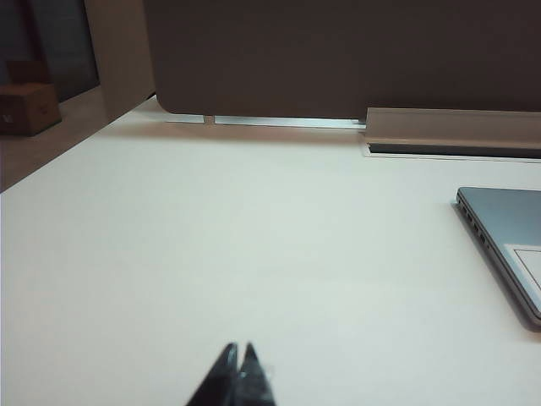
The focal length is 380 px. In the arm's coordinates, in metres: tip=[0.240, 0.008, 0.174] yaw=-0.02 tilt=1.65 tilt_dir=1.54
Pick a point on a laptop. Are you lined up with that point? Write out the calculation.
Laptop: pixel (502, 216)
Going straight down, the gripper lands: below the image
Offset right in the image ≈ 0.257 m
Offset up in the image ≈ 0.315 m
Image right, in the arm's axes = (cos(yaw), sin(yaw)) = (cos(-0.02), sin(-0.02)) = (1.000, -0.020)
Image up, in the arm's axes = (-sin(yaw), cos(yaw)) = (0.020, 1.000)
Move = offset right × image right + offset up × image up = 0.257 × (1.000, -0.020) + 0.315 × (0.020, 1.000) = (0.263, 0.310) m
Target = tip + move = (0.240, 0.008) + (0.263, 0.310) = (0.503, 0.318) m
Distance to move = √(0.263² + 0.310²) = 0.407 m
Lined up (within 0.02 m)? 0.407 ≥ 0.02, so no
